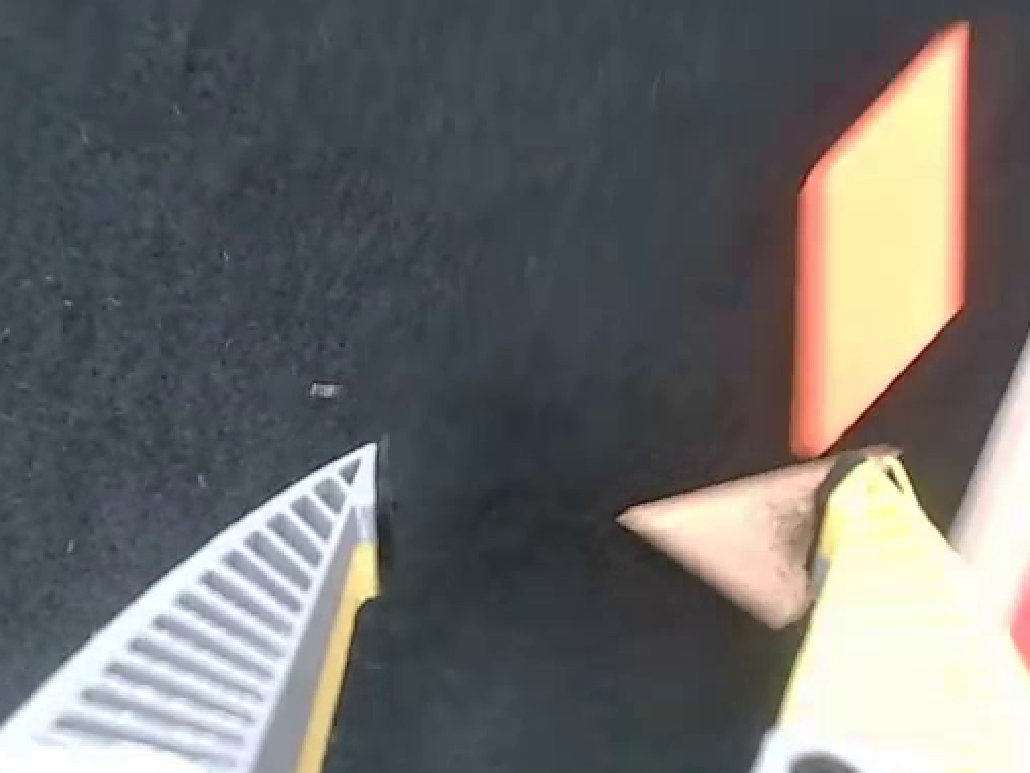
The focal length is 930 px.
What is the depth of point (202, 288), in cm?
15.3
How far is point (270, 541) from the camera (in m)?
0.106
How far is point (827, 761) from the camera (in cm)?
7.3
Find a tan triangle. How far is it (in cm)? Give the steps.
Location: (721, 531)
Opposite edges: (725, 484), (760, 620)
Span in the image = √((760 - 725)² + (620 - 484)²) = 140 px
Actual span ≈ 2.4 cm
Depth = focal length × actual span / span in the image = 930 × 2.4 / 140 = 15.9 cm
